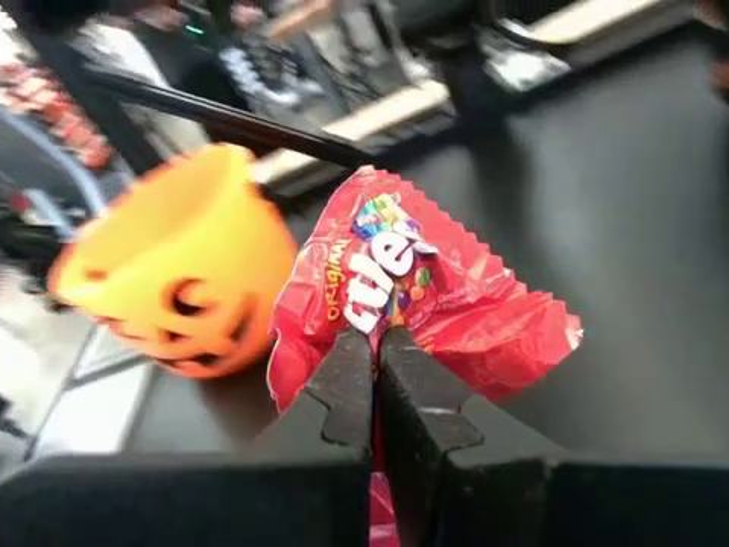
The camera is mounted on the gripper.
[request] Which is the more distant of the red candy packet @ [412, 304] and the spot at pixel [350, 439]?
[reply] red candy packet @ [412, 304]
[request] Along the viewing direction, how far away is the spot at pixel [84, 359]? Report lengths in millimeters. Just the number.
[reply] 2233
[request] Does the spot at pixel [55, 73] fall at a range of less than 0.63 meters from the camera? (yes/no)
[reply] yes
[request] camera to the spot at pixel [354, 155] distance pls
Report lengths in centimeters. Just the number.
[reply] 54.4
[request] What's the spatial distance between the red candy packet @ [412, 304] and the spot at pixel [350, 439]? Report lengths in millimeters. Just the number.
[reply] 56
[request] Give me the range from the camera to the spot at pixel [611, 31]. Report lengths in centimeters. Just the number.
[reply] 49.4
